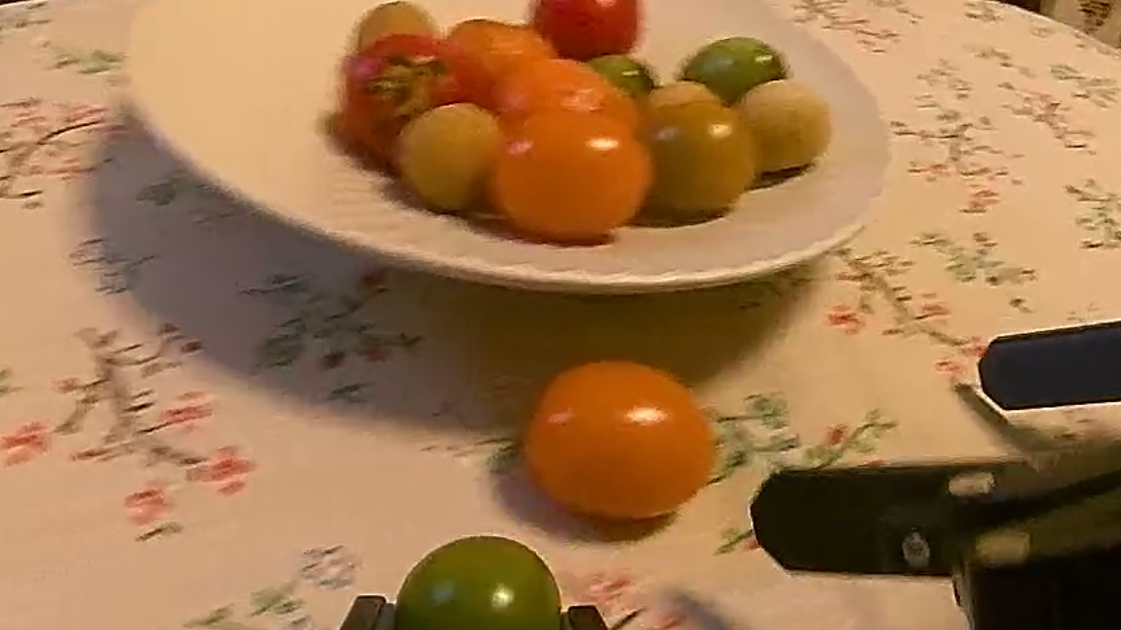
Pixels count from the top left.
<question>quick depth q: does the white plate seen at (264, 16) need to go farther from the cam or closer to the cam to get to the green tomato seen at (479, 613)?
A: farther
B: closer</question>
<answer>B: closer</answer>
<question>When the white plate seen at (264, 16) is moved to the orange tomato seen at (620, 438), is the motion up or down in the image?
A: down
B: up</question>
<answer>A: down</answer>
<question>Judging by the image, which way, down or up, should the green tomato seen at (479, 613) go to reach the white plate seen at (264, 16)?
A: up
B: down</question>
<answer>A: up</answer>
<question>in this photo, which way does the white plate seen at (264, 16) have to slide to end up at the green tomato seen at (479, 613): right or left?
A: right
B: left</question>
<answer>A: right</answer>
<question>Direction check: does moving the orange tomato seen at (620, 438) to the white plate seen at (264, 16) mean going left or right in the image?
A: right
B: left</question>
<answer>B: left</answer>
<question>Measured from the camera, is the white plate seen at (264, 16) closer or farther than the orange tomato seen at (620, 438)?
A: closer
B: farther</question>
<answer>B: farther</answer>
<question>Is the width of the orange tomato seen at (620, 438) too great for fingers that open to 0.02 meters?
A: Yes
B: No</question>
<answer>A: Yes</answer>
